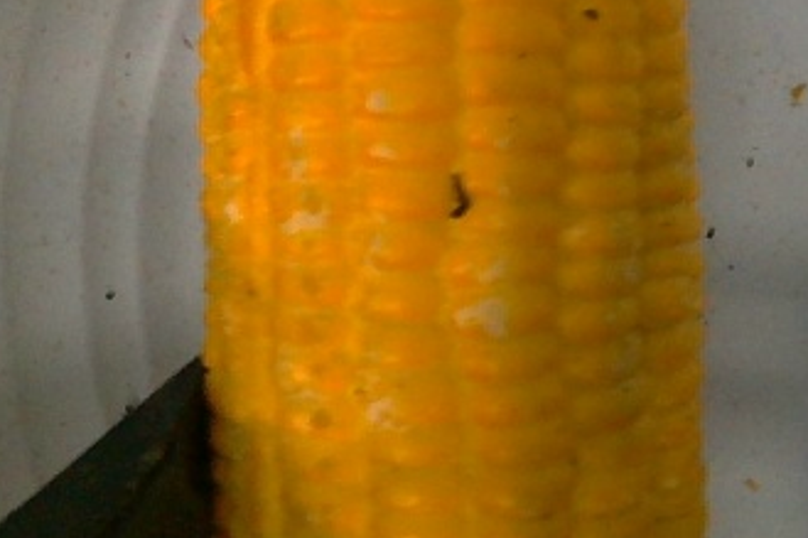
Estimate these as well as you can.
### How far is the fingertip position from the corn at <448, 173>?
About 1.4 in.

